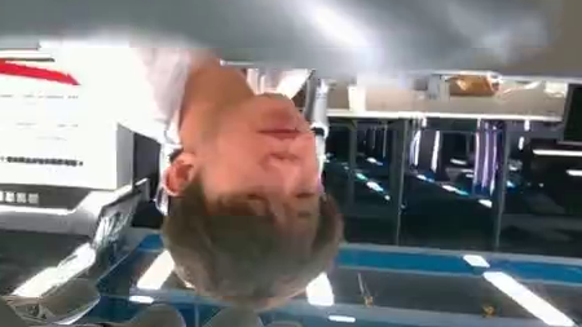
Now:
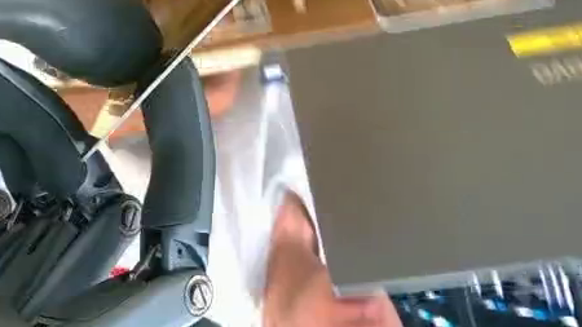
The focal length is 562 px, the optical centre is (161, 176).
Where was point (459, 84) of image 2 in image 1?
out of view
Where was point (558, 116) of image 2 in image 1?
out of view
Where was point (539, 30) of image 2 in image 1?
out of view
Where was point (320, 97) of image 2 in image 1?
out of view
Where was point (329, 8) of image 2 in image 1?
out of view
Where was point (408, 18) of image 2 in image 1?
out of view
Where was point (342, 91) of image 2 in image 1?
out of view
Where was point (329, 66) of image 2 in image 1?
out of view
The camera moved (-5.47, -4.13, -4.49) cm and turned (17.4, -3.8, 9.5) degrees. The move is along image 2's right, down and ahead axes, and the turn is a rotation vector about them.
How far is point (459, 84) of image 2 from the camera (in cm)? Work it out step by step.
In image 1: out of view, so can't triangulate
Depth by eye ≈ 35.0 cm
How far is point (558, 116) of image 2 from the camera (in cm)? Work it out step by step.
In image 1: out of view, so can't triangulate
Depth by eye ≈ 32.9 cm
